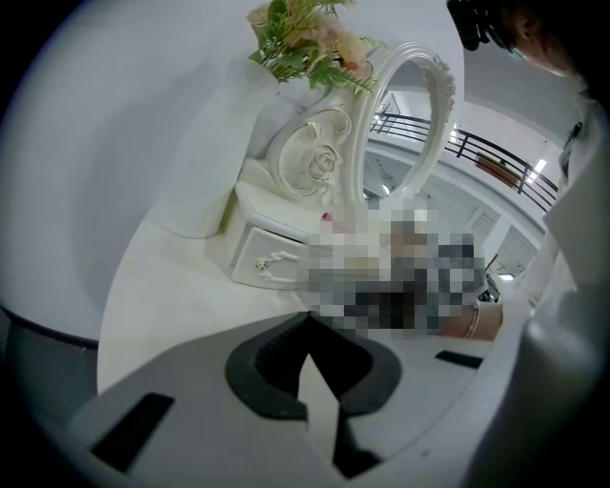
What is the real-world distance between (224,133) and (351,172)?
10.21 inches

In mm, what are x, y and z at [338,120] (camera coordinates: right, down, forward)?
(60, -226, 212)

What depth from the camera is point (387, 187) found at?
3510mm

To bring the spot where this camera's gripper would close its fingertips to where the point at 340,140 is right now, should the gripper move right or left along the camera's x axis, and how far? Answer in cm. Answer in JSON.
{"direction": "right", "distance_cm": 6.1}

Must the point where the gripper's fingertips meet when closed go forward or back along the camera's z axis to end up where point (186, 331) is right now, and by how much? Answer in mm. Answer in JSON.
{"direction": "back", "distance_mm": 20}

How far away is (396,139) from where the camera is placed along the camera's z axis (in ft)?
8.108

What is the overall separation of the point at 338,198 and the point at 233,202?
9.72 inches

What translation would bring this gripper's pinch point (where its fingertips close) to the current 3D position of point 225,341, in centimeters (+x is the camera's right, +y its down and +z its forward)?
(-8.8, 4.4, 0.6)

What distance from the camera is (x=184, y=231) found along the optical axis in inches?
6.47

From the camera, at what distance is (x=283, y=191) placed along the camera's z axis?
0.259m

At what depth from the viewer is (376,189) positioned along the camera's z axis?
12.022 ft

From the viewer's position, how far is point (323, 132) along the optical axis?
22.4 centimetres

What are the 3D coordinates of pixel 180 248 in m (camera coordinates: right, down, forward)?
(-0.161, 0.006, 0.150)

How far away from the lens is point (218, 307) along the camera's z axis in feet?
0.419

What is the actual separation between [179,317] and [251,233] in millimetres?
107

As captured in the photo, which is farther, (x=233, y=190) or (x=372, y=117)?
(x=372, y=117)

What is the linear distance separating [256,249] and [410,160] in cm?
341.4

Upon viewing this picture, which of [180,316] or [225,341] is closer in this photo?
[180,316]

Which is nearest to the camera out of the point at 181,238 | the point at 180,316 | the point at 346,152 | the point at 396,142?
the point at 180,316

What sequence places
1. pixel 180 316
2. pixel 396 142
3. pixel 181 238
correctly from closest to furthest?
pixel 180 316 < pixel 181 238 < pixel 396 142

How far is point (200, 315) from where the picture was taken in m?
0.109

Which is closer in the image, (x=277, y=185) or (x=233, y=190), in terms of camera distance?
(x=233, y=190)

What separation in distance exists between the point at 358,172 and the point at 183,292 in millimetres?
378

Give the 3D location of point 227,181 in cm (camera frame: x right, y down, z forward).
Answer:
(-10.9, -8.6, 17.5)

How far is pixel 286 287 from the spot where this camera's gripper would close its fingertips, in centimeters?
10.4

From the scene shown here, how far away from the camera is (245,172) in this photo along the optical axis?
20.8cm

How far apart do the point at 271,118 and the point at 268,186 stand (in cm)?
11.9
